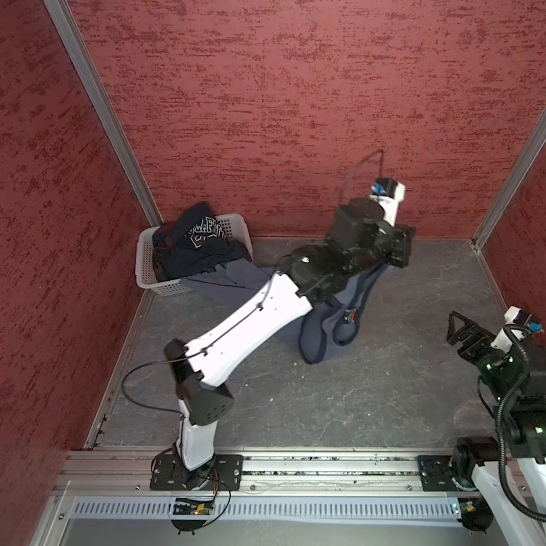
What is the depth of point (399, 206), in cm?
55.9
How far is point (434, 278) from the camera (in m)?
1.130
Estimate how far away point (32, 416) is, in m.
0.675
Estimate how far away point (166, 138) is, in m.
0.966
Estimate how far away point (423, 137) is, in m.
0.964
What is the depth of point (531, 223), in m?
1.006
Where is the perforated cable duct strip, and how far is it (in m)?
(83, 509), 0.708 m
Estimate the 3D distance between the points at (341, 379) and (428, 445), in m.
0.258
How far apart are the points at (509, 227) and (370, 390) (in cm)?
72.7
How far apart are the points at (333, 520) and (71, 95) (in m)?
1.136
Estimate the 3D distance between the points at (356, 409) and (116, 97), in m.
1.039
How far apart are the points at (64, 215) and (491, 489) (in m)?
1.053
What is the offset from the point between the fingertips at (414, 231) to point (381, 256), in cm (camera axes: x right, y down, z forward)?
-8.5, 5.3, -9.4
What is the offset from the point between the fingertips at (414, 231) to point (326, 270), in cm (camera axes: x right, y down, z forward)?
-18.0, 7.6, -17.2
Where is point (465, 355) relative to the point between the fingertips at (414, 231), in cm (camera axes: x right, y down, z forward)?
10.4, 24.5, 0.9
